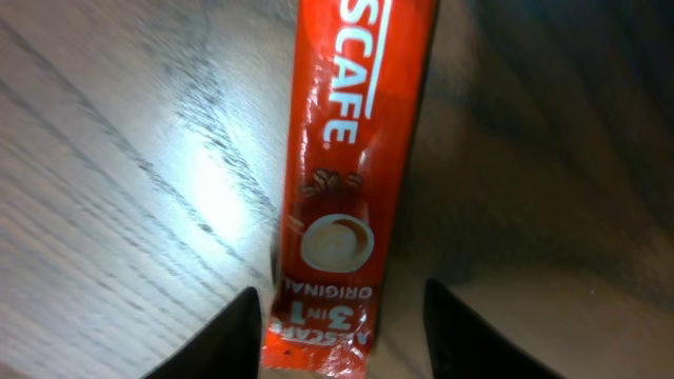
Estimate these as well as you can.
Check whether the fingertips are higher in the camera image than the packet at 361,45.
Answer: No.
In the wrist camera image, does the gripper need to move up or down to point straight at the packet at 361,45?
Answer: Up.
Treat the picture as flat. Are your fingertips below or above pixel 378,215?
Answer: Below.
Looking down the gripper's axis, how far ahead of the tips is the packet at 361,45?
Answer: 7 millimeters.
